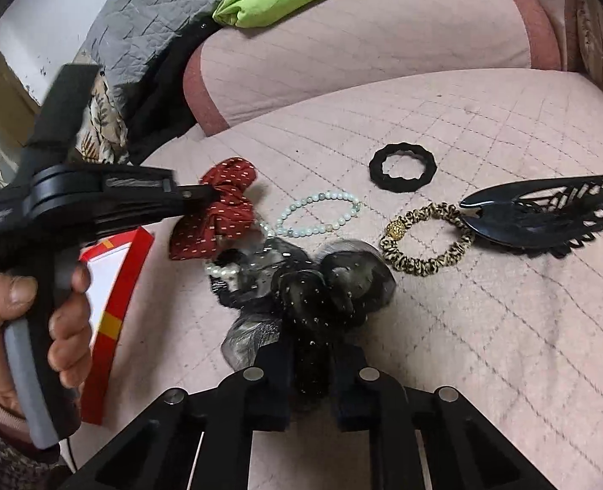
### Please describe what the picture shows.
The picture shows hair accessories and a beaded bracelet on a quilted pink surface, with a gripper in the foreground and a hand holding a black device on the left.

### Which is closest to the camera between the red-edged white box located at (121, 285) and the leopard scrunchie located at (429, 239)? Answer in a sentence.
Of the two, the red-edged white box located at (121, 285) and the leopard scrunchie located at (429, 239), the one nearest the camera is the leopard scrunchie.

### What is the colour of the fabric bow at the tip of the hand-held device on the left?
Red with light flecks

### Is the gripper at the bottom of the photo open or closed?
The gripper is closed around a piece of dark, sheer material.

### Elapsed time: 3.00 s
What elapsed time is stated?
The stated elapsed time is 3.00 s.

